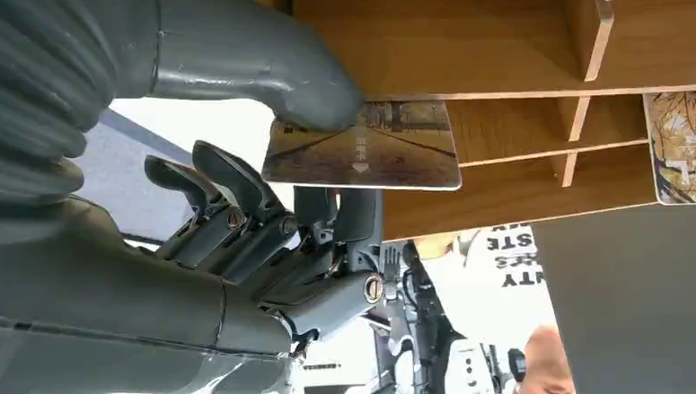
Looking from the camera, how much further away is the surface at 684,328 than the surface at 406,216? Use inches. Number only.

2.5

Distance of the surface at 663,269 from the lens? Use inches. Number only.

11.5

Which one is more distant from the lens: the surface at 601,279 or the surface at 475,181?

surface at 601,279

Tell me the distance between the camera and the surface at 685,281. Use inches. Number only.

11.2

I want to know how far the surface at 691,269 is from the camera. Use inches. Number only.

11.2

